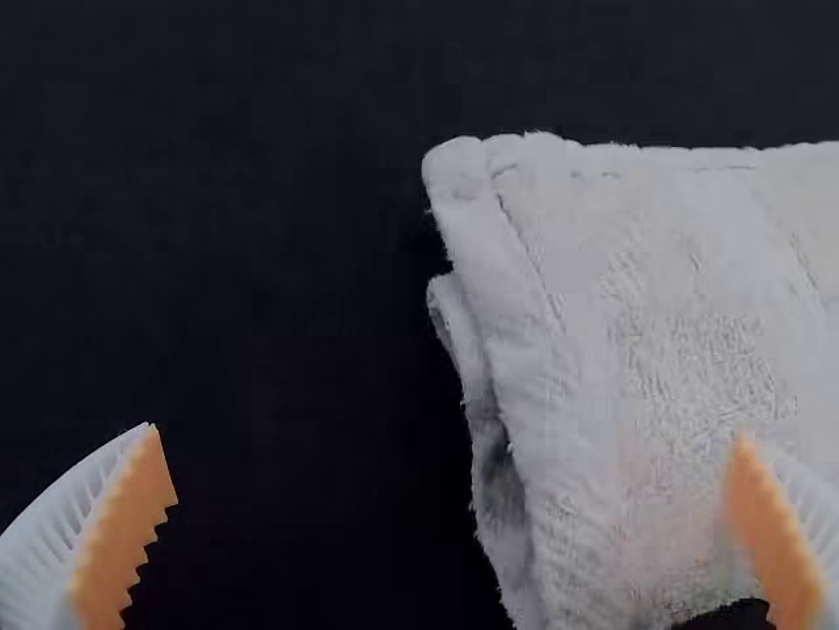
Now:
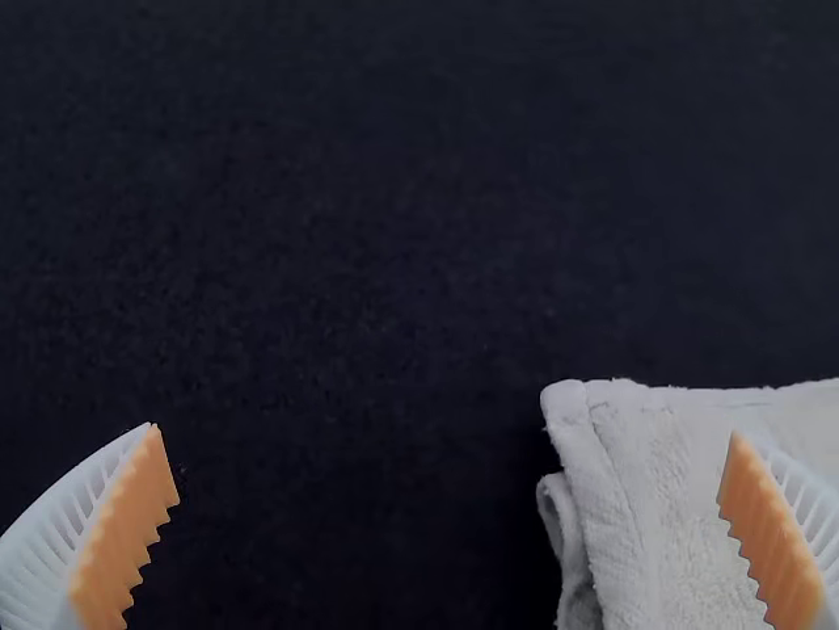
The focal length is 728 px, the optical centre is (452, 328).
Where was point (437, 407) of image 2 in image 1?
[300, 236]
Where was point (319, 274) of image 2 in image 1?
[156, 108]
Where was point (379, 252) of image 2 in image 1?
[227, 70]
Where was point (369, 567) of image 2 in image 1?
[225, 459]
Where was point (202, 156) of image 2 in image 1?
[42, 24]
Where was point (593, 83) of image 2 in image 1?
out of view
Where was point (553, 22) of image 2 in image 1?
out of view
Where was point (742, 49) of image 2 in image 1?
out of view
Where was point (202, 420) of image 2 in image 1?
[28, 303]
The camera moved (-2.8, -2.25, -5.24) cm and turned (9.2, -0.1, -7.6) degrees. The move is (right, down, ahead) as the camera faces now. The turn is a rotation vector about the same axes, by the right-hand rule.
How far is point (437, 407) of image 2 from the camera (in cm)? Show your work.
In image 1: (300, 236)
Lens distortion: small
Without the rotation = (300, 236) rotated by (-9.2, 0.1, 7.6) degrees = (308, 334)
Shift in x = 308 - 437 = -129 px
Pixels from centre = 308 - 452 = -144 px
Depth = (focal length · move right - pixels from centre · move ahead) / shift = (728 · (-2.8) - (-144) · (-5.24)) / (-129) = (-2038.4 - 754.56) / (-129) = -2792.96 / (-129) = 21.7 cm
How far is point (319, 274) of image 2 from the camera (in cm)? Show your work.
In image 1: (156, 108)
Lens distortion: too large to triangulate
Depth ≈ 22.6 cm
